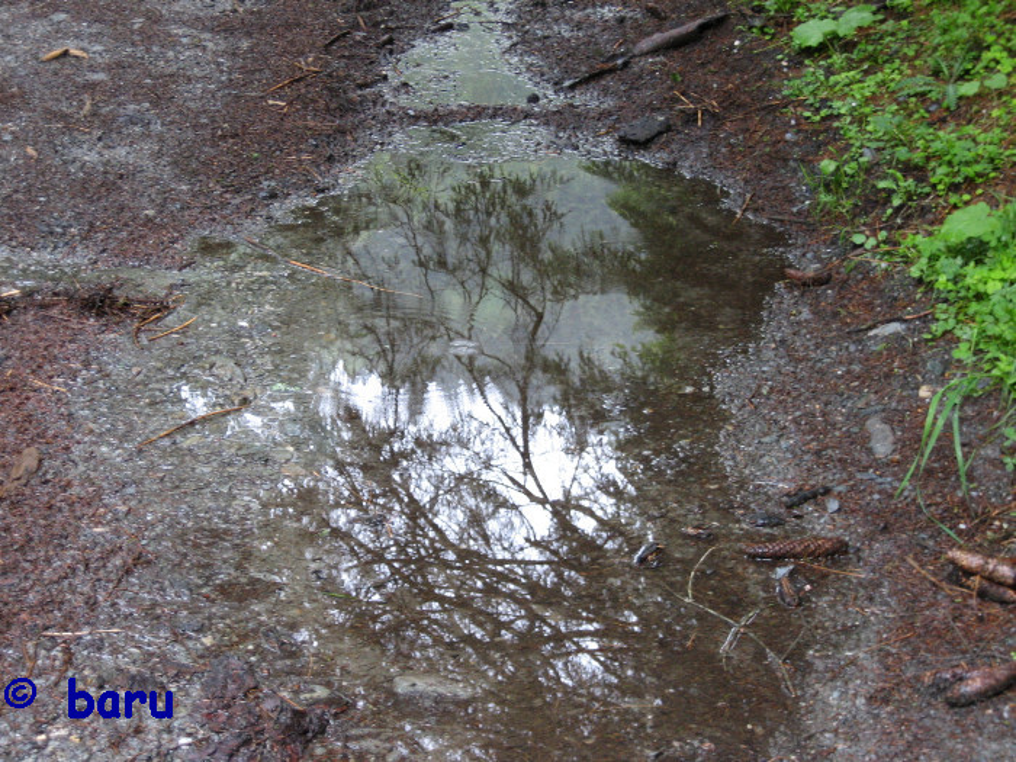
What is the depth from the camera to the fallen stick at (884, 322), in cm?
328.5
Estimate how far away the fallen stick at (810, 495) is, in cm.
272.3
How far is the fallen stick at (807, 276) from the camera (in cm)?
363.5
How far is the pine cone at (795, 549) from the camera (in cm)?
252.9
